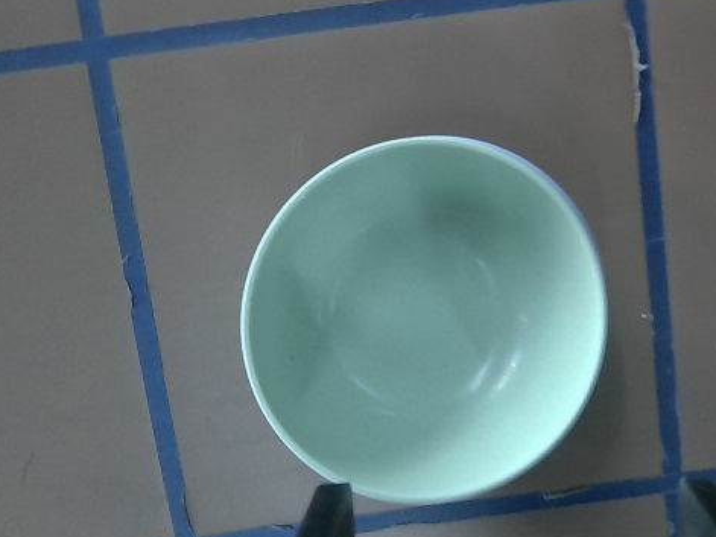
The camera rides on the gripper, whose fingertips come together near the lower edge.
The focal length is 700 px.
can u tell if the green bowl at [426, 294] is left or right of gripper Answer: Measured against the claw, the green bowl at [426, 294] lies left.
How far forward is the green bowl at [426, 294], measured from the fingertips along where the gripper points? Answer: Along where the gripper points, the separation between its tips and the green bowl at [426, 294] is 16.3 cm.
